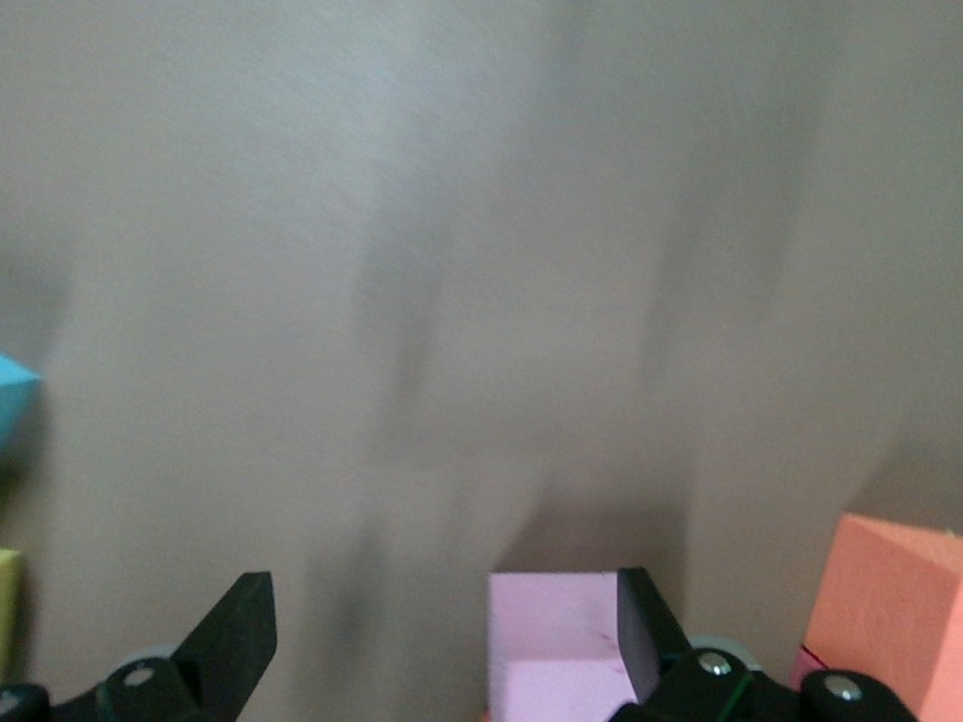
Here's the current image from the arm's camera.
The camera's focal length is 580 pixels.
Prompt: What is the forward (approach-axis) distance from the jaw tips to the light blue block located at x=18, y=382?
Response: 5.6 centimetres

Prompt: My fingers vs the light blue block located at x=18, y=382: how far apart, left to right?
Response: left 16.1 centimetres

